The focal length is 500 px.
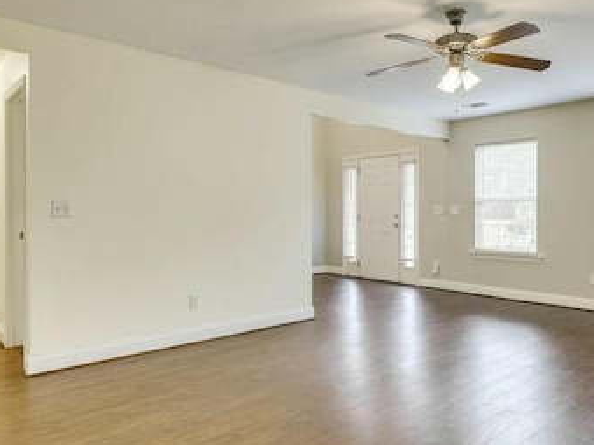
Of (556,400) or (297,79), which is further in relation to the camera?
(297,79)

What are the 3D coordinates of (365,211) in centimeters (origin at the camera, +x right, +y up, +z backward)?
(124, 20, -854)

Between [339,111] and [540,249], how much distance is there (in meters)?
3.07

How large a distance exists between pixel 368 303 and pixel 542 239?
7.70 feet

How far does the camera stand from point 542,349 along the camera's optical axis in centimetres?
395

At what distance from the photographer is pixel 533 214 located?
6.03 meters

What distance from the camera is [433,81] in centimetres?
480

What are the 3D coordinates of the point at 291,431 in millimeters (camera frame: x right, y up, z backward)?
(-9, -1125, -2699)

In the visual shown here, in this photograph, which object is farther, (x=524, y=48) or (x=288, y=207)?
(x=288, y=207)

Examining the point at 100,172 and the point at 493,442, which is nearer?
the point at 493,442

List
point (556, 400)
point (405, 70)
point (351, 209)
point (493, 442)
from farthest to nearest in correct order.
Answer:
point (351, 209) → point (405, 70) → point (556, 400) → point (493, 442)

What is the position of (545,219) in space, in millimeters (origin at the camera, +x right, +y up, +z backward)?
(3149, 35, -5851)

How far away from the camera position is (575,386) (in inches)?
122

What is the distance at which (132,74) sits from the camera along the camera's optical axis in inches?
168

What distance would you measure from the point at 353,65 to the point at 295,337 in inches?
99.9

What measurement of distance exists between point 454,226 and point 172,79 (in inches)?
174

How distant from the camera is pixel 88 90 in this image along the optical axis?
13.3ft

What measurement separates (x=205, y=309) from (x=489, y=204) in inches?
162

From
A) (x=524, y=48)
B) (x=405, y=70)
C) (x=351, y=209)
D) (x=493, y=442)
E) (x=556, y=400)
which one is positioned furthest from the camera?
(x=351, y=209)

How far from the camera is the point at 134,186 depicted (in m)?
4.28

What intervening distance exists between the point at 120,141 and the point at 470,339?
3.45 meters

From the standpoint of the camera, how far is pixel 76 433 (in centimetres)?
285

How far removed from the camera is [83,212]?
405cm
